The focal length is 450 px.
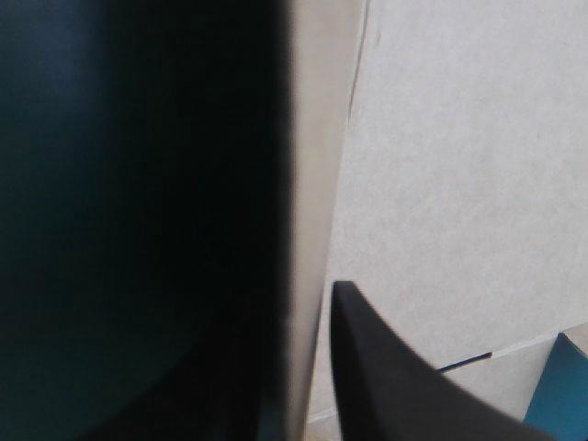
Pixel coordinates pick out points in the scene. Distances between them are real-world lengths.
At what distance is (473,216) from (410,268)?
0.039m

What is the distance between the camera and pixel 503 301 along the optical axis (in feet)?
0.785

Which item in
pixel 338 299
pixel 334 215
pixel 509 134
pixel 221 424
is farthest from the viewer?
pixel 509 134

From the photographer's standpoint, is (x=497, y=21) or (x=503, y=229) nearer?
(x=497, y=21)

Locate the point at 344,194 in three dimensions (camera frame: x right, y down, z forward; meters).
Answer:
(0.019, -0.001, 0.162)

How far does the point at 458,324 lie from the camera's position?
225mm

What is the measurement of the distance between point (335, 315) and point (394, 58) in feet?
0.315

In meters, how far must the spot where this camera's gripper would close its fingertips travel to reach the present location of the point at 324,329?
0.067

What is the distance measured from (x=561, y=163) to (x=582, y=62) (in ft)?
0.158

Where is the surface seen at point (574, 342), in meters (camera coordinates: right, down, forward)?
(0.172, 0.088, 0.278)

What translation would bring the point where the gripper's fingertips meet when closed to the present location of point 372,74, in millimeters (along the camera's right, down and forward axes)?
(26, -73, 32)

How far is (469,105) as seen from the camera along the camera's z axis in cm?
18.1

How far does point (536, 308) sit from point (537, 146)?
101mm

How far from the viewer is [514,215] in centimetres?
22.0

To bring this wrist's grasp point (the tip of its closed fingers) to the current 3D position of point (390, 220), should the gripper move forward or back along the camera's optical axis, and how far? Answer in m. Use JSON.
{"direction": "forward", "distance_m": 0.058}

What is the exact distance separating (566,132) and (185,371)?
0.216 m

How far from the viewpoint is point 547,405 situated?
0.933 feet

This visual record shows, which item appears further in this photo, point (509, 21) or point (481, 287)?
point (481, 287)

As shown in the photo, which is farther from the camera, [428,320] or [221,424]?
[428,320]

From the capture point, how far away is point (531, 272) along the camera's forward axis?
9.63 inches

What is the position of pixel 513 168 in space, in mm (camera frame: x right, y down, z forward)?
(101, -13, 208)

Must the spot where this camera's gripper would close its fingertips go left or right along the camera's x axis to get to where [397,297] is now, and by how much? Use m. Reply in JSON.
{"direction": "right", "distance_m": 0.044}

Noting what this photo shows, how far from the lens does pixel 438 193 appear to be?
0.616ft

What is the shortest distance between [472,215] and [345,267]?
0.228 ft

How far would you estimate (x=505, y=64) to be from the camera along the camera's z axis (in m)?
0.184

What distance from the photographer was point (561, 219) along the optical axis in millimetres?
243

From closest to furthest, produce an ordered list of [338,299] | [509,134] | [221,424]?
1. [221,424]
2. [338,299]
3. [509,134]
